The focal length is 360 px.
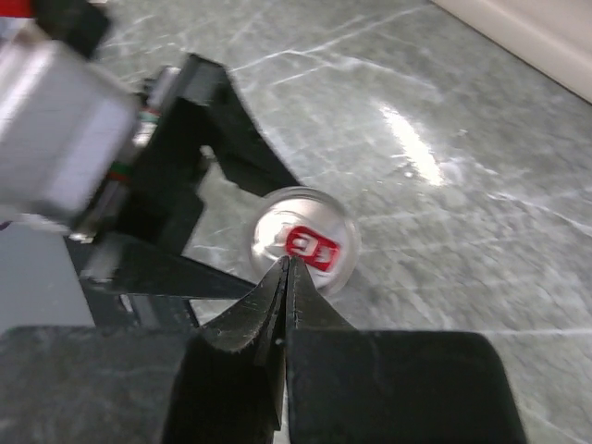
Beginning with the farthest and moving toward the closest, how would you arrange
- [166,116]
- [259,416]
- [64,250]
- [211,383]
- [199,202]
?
[64,250]
[199,202]
[166,116]
[259,416]
[211,383]

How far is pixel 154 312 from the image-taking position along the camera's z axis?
0.39 metres

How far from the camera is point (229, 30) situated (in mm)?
389

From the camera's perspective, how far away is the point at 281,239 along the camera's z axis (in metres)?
0.17

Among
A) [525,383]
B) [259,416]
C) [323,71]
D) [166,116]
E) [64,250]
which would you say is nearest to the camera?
[259,416]

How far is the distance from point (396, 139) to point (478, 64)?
9.2 cm

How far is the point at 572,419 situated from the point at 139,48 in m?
0.55

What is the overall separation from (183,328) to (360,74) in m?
0.31

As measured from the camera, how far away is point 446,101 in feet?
1.04

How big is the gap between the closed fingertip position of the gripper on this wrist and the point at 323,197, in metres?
0.04

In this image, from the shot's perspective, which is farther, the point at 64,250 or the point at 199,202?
the point at 64,250

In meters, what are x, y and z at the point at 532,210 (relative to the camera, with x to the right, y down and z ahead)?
(0.185, -0.008, 0.290)

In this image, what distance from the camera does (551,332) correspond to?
11.05 inches

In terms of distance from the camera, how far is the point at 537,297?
0.28m

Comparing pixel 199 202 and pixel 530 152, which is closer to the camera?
pixel 199 202

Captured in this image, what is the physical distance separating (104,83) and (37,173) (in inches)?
1.06

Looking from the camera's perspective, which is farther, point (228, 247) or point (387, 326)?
point (228, 247)

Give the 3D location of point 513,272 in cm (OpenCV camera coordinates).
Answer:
(17.0, 4.2, 29.1)

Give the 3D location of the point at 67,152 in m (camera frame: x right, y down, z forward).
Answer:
(-0.056, -0.016, 0.086)

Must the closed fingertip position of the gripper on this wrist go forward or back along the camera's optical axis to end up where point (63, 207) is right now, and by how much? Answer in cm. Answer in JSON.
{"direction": "back", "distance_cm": 6.0}

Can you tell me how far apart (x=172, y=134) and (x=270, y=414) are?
11.7cm

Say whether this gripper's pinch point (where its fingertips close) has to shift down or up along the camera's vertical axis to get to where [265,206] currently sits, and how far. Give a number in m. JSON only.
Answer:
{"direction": "up", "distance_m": 0.024}

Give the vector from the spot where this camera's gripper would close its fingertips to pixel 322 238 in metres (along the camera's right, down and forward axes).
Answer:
(0.014, -0.010, 0.015)

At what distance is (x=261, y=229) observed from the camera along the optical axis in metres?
0.17

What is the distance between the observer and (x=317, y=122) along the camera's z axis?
35.1 cm

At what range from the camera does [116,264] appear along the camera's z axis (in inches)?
5.08

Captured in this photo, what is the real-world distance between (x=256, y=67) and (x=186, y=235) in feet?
0.77
